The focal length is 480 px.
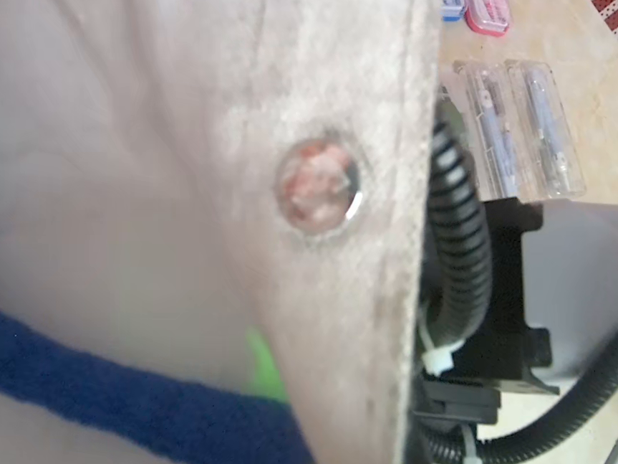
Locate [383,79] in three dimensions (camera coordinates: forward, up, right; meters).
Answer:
(0.069, 0.021, 0.011)

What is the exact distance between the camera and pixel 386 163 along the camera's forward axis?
0.067 meters

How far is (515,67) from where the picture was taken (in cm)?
47.1

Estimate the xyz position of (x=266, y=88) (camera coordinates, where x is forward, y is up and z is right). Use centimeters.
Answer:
(7.5, 2.1, -0.6)

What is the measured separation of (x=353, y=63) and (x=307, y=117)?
0.010 m

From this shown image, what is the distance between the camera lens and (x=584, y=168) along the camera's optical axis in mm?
474

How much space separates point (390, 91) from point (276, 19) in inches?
0.86

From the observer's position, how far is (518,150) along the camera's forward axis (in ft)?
1.434

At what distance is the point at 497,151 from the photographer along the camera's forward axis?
42.2 centimetres

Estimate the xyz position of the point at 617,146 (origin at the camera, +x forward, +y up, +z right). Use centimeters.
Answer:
(50.3, 9.0, 35.0)

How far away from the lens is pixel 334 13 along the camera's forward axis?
2.85 inches

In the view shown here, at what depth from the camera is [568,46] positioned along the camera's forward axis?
518 mm

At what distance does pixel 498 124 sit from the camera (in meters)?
0.435

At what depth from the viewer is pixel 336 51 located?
7.2 cm
